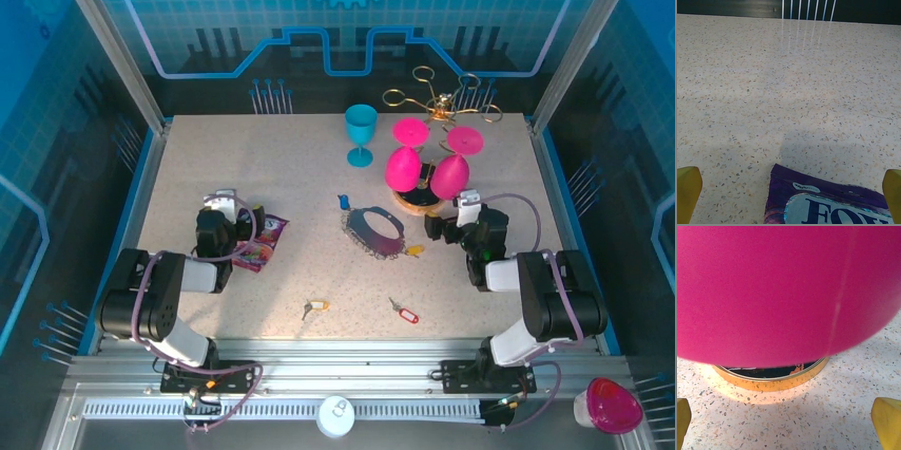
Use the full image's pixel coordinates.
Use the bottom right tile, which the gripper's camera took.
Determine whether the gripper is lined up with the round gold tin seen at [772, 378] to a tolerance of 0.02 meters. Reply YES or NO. NO.
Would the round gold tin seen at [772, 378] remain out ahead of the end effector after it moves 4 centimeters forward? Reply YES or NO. YES.
